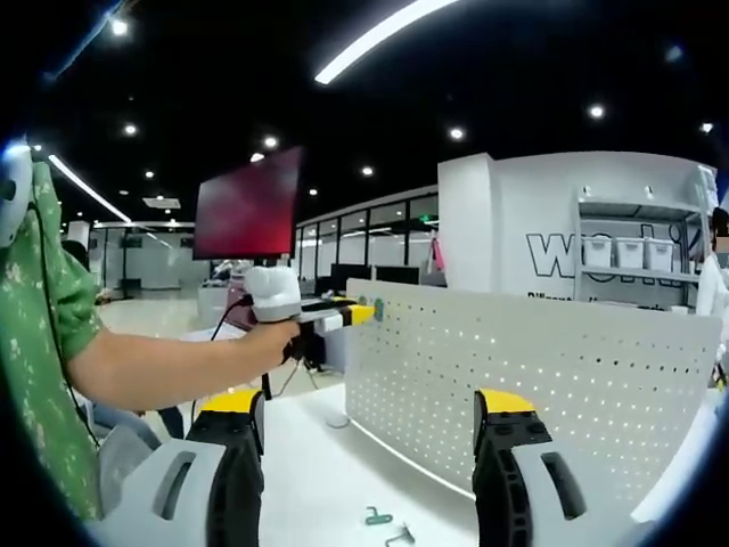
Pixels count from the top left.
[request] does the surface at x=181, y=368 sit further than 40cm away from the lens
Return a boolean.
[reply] false
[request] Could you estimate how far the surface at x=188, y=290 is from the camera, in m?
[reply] 4.592
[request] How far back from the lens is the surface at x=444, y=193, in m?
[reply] 2.728
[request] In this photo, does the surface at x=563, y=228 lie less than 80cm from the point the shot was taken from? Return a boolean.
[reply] false
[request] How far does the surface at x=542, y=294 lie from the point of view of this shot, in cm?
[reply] 209.8
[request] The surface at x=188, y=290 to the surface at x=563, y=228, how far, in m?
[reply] 6.965
